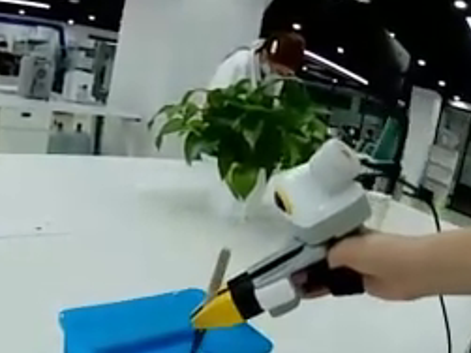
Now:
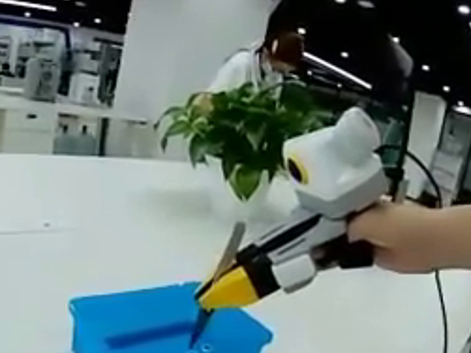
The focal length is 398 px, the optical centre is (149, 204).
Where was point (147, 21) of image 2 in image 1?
[141, 18]
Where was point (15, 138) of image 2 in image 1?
[10, 136]
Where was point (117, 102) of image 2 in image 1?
[111, 99]
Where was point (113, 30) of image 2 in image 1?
[107, 28]
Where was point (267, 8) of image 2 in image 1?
[261, 3]
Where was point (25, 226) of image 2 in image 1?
[17, 230]
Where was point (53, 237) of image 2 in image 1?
[46, 241]
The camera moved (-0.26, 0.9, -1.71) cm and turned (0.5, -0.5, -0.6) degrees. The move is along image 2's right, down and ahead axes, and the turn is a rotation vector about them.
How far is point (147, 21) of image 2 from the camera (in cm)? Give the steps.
In image 1: (141, 18)
Lens distortion: too large to triangulate
Estimated depth ≈ 333.5 cm
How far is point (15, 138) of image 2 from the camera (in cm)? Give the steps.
In image 1: (10, 136)
Lens distortion: too large to triangulate
Estimated depth ≈ 265.5 cm
